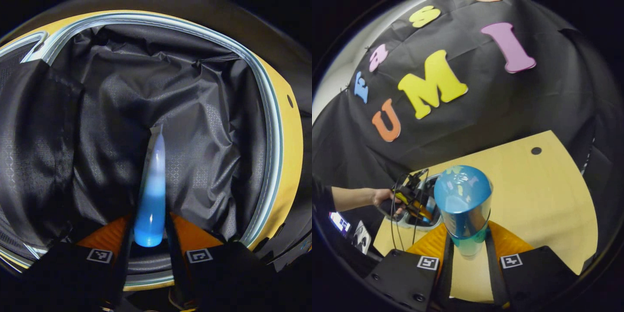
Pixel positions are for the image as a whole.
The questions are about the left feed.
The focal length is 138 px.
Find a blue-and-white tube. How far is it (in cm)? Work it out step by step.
Pixel: (153, 191)
Edges: (141, 185), (165, 189)
Size in pixels = sqrt((165 - 141)**2 + (189 - 185)**2) = 24 px
True size ~ 2.0 cm
Depth = focal length * true size / size in pixels = 138 * 2.0 / 24 = 11.5 cm
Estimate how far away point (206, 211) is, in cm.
15.5
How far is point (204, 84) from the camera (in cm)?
14.0
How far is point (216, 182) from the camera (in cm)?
15.4
